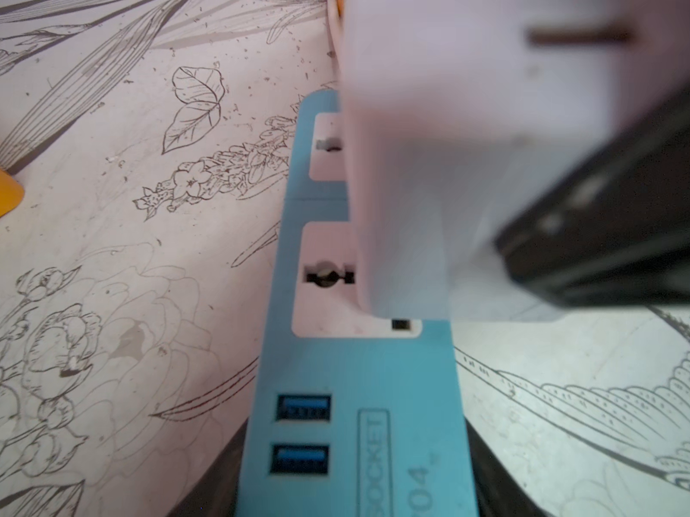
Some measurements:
[INFO] depth margin the surface at (80, 261) over the surface at (526, 457): 4 centimetres
[INFO] camera depth of the surface at (125, 49): 19 centimetres
[INFO] camera range to the surface at (62, 378): 11 centimetres
[INFO] dist the surface at (125, 49) to the surface at (519, 365): 27 centimetres
[INFO] 3D distance between the surface at (255, 349) and the surface at (80, 261): 9 centimetres
[INFO] range to the surface at (185, 481): 10 centimetres
[INFO] range the surface at (526, 457) to the surface at (185, 481): 11 centimetres
